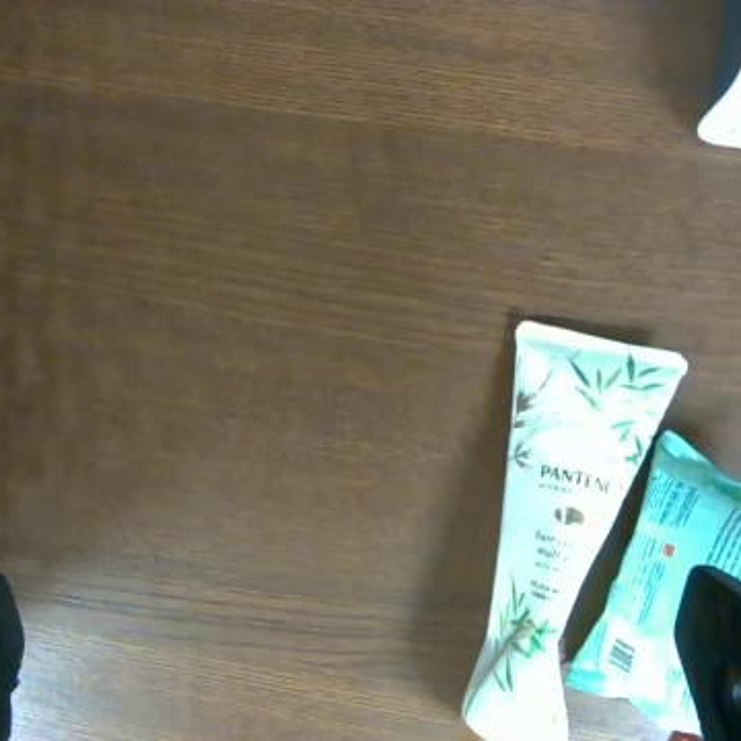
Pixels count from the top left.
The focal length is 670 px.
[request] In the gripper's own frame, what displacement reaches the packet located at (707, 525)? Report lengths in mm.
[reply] Move the gripper 152 mm to the right, 112 mm down and 157 mm forward.
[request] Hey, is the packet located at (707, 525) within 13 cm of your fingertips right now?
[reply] no
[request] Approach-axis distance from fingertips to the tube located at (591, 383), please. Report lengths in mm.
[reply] Approx. 199 mm.
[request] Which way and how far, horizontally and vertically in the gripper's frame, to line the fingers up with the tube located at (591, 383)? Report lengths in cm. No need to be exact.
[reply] The alignment correction needed for the tube located at (591, 383) in gripper coordinates is 11 cm to the right and 7 cm down.
